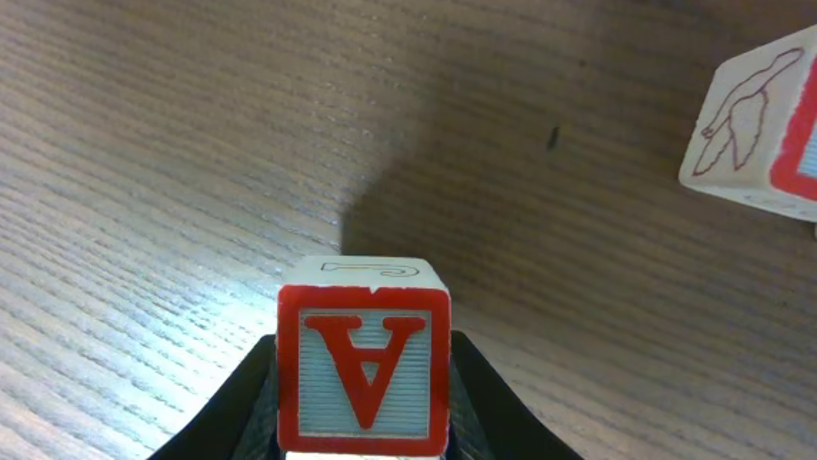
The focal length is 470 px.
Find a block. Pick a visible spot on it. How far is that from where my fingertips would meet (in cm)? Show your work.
Where the fingertips would meet: at (354, 371), depth: about 9.5 cm
Block: at (364, 315), depth: about 7.8 cm
Forward = object depth - fingertip depth = 7.8 - 9.5 = -1.7 cm
Right of the fingertips: about 0.2 cm
Down from the fingertips: about -1.6 cm
Distance = sqrt(forward^2 + right^2 + down^2) = sqrt((-1.7)^2 + 0.2^2 + (-1.6)^2) = 2.3 cm
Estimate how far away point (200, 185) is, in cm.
13.0
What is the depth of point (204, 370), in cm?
13.3
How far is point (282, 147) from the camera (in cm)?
12.5
